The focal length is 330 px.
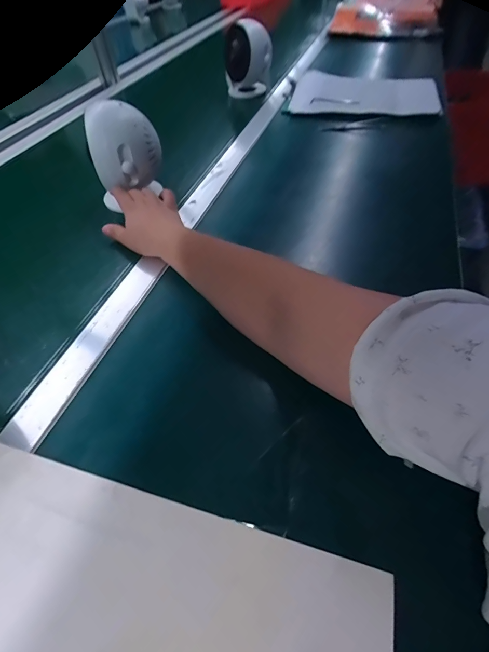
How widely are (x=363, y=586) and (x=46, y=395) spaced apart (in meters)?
0.30

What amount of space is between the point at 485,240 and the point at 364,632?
1.27 meters

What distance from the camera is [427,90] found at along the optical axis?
0.68 m

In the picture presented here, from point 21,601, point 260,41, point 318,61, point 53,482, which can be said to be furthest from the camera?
point 318,61

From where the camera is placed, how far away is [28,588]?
0.22m

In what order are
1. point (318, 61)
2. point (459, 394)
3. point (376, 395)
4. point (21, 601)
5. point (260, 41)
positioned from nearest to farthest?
point (459, 394) → point (376, 395) → point (21, 601) → point (260, 41) → point (318, 61)

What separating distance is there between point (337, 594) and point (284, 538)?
45 millimetres

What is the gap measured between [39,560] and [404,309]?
30.3 cm

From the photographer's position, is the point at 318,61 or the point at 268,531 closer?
the point at 268,531

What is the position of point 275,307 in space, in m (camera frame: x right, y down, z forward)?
(0.026, -0.016, 0.276)

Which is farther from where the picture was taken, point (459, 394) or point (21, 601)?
point (21, 601)

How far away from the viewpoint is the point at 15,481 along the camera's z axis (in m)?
0.26

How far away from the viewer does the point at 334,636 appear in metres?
0.20

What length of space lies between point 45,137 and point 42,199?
0.12m

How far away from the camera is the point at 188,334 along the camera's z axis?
1.058 ft

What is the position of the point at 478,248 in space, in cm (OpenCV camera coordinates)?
(82.3, -27.3, 114.6)

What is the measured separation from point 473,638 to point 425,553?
4.5 centimetres

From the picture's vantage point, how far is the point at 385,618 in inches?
8.00

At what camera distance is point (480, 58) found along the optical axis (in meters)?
1.34

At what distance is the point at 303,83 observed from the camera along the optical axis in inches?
32.26

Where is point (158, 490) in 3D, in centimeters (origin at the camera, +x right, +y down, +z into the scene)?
(-6.7, 12.8, 25.4)

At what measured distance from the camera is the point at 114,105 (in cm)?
41.9
